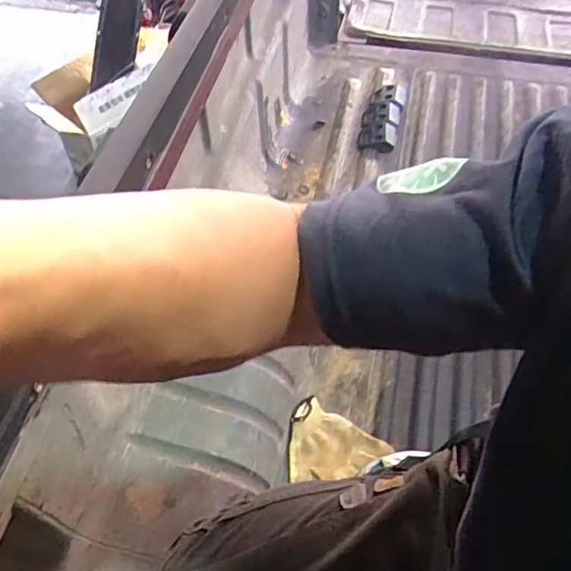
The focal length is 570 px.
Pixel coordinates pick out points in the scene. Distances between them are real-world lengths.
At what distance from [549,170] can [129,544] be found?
69.3cm

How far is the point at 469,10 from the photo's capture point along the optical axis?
76.11 inches

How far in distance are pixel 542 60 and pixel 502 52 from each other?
12.4cm

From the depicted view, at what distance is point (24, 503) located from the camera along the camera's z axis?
574 mm

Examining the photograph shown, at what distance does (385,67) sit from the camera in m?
1.750

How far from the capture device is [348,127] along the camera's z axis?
5.101ft

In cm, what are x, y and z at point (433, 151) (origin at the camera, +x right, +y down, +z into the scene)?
(41.0, -37.0, 157.1)

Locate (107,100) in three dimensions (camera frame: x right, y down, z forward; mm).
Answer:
(-740, -768, 2365)

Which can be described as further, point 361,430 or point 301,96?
point 301,96

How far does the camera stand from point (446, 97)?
1.631 m

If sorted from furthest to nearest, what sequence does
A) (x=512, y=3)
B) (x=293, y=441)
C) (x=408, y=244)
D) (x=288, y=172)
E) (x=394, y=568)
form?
(x=512, y=3) > (x=288, y=172) > (x=293, y=441) > (x=394, y=568) > (x=408, y=244)

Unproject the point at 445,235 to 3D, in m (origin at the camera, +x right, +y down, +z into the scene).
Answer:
(0.076, -0.024, 0.270)

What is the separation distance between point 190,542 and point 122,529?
144mm

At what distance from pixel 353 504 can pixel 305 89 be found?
1.325 meters

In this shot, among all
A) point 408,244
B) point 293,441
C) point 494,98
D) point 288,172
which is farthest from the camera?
point 494,98

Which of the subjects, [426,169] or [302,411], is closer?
[426,169]

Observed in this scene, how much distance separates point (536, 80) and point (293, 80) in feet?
2.365

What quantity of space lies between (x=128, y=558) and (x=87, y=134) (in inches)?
78.16

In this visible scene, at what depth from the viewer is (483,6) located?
1902mm

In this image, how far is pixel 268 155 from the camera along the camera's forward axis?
1.448 meters

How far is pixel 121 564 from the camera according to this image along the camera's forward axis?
0.715m

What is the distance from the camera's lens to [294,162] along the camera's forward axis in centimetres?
149.6

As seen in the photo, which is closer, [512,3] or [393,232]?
[393,232]
